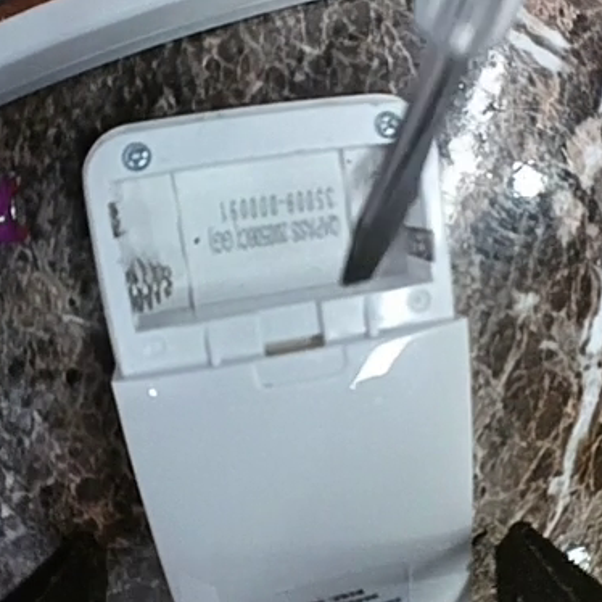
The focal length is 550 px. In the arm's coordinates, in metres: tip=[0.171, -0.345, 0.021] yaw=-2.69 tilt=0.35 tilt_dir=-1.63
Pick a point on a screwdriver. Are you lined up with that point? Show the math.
Screwdriver: pixel (417, 123)
Spot straight below the gripper: (303, 562)
Offset right in the picture ≈ 0.018 m
Offset up in the picture ≈ 0.077 m
Picture right, in the arm's axes = (cos(yaw), sin(yaw)) = (cos(-2.69), sin(-2.69)) = (-0.900, -0.436)
Picture up, in the arm's axes = (-sin(yaw), cos(yaw)) = (0.436, -0.900)
Move = offset right × picture right + offset up × picture up = 0.018 × (-0.900, -0.436) + 0.077 × (0.436, -0.900) = (0.017, -0.077) m
New position = tip + move = (0.171, -0.345) + (0.017, -0.077) = (0.188, -0.422) m
Length of the move = √(0.017² + (-0.077)²) = 0.079 m
Lined up (within 0.02 m)? 0.079 ≥ 0.02, so no
